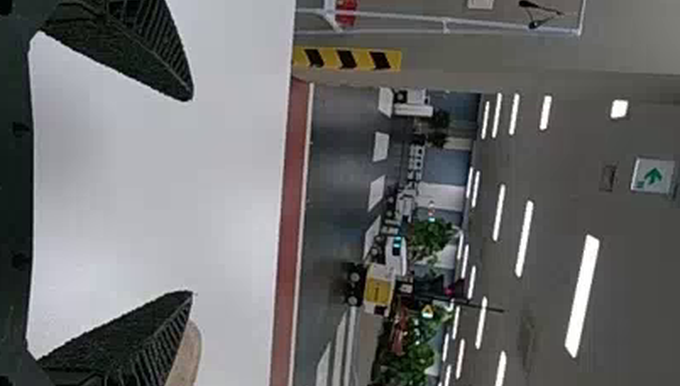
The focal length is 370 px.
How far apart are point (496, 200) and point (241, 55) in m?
9.325

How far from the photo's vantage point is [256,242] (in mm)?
491

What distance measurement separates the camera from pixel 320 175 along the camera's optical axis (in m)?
3.719

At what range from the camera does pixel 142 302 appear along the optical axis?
0.298m

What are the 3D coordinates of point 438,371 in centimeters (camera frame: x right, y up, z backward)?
(327.1, -590.1, -1200.8)

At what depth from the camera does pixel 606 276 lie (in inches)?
127.53

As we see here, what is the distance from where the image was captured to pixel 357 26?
6.317 ft

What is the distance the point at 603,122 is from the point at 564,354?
2485 millimetres

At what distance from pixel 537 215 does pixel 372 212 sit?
9.564 ft

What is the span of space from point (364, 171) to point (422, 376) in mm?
6983

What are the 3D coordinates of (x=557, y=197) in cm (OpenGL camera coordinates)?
(286.7, -5.5, -479.9)

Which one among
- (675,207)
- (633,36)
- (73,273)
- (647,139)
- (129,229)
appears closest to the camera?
(73,273)

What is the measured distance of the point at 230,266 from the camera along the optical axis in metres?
0.432

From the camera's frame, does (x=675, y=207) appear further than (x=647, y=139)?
No

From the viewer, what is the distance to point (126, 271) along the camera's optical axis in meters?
0.277

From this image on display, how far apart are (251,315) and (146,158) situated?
29.2 centimetres

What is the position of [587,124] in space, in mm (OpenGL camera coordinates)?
(2809, 778, -4117)

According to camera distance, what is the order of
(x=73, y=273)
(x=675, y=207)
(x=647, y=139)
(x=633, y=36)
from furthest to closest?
(x=647, y=139)
(x=675, y=207)
(x=633, y=36)
(x=73, y=273)

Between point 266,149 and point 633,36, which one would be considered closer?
point 266,149

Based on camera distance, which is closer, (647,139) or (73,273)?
(73,273)

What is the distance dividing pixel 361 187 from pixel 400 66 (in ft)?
12.861

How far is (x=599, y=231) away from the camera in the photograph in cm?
348.2

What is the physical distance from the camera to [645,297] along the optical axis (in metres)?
2.652
